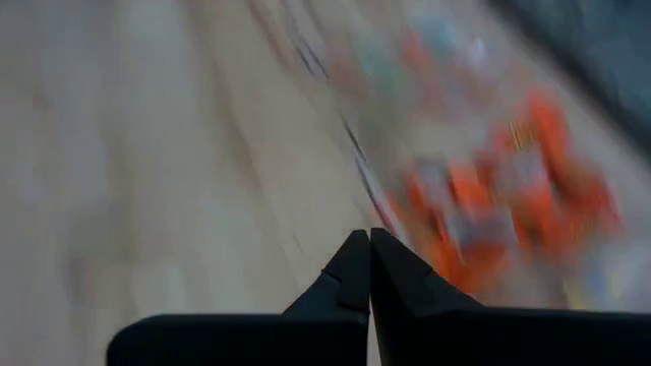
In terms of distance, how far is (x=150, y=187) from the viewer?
32.4cm

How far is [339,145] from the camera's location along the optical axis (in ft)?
1.140

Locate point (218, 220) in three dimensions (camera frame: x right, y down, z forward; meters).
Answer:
(-0.102, 0.033, 0.311)

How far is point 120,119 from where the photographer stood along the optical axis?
35.9cm

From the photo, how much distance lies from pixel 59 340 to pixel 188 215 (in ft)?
0.450

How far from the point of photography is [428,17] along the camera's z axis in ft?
1.435

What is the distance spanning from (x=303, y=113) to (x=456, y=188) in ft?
0.583

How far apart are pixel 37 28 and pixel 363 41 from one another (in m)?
0.416

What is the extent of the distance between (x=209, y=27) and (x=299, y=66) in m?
0.136

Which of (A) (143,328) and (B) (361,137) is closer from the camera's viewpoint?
(A) (143,328)

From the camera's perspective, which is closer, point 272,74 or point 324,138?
point 324,138

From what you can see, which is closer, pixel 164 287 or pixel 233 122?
pixel 164 287

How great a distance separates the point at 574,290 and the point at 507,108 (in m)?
0.199

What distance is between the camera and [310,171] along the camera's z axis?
1.096 feet

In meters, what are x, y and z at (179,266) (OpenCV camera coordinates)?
(-0.130, 0.072, 0.291)

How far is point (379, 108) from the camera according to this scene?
0.370 metres

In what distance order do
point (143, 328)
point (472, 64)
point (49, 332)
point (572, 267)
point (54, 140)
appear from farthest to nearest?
point (472, 64) → point (54, 140) → point (572, 267) → point (49, 332) → point (143, 328)

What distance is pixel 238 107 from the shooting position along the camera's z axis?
36.8cm

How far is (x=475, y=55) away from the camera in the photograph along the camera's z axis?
40.8 cm

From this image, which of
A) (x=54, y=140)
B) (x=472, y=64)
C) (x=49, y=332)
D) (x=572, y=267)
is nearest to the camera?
(x=49, y=332)

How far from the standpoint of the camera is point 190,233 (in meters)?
0.304

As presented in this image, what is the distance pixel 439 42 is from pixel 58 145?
0.453m

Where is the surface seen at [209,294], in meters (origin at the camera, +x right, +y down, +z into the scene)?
(-0.101, 0.093, 0.281)
